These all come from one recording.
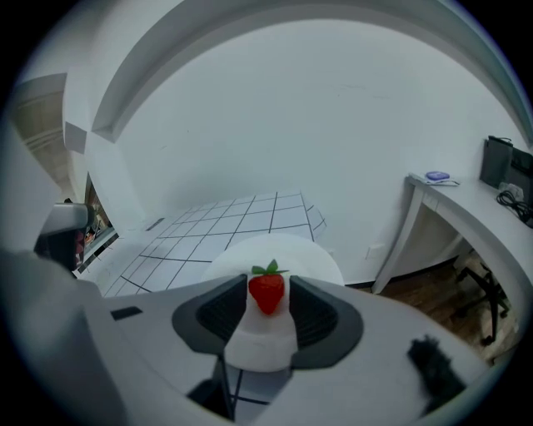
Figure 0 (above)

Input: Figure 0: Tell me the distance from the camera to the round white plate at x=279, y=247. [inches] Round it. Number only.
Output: 6
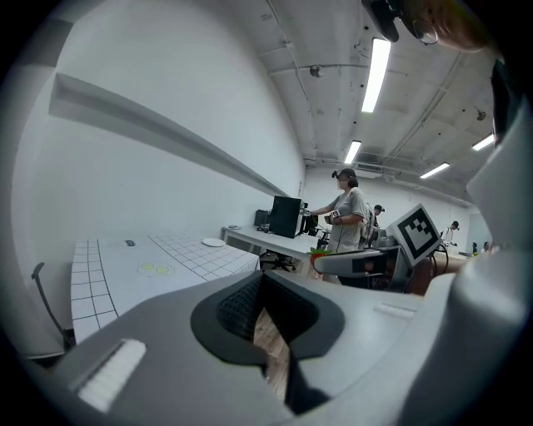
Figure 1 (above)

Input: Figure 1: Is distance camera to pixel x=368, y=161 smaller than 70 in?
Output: no
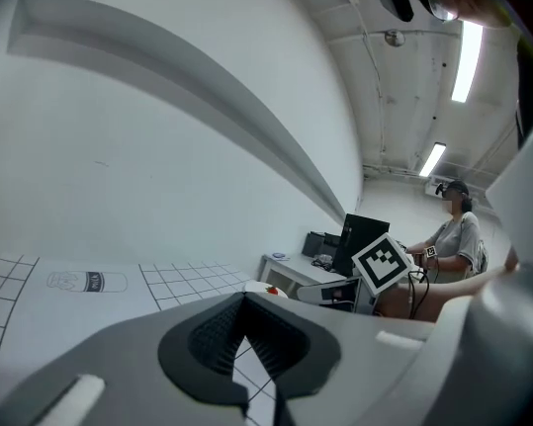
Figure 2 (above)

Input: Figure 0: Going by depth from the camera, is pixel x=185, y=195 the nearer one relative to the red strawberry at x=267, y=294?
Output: no
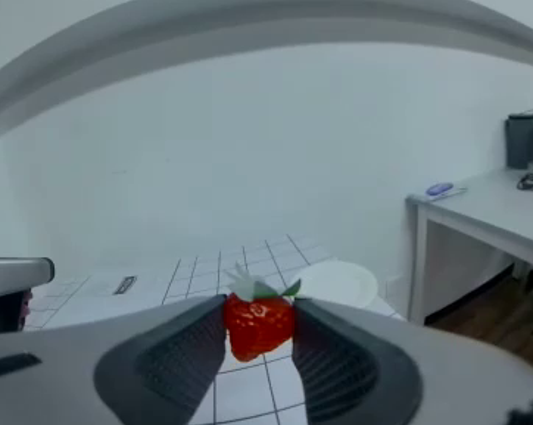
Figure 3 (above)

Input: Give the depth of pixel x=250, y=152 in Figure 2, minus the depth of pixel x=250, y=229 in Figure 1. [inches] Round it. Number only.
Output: -32
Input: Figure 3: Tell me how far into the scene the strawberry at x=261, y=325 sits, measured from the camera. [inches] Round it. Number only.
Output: 4
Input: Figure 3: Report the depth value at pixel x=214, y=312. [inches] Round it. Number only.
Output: 4
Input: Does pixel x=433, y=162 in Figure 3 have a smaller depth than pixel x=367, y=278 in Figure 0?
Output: no
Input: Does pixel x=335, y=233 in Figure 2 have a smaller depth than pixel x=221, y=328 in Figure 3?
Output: no
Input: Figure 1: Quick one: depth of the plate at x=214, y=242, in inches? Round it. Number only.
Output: 31
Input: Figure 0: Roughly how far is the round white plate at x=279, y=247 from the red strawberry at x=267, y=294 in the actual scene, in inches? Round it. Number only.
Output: 3
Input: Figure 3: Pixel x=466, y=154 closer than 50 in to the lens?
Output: yes
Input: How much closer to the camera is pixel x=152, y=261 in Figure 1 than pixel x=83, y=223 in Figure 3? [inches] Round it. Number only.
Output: 10
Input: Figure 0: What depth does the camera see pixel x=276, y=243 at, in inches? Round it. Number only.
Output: 7
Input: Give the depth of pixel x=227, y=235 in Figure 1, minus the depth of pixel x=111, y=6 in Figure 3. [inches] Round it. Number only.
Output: 40
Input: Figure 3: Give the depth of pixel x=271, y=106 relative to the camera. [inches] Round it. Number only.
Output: 25
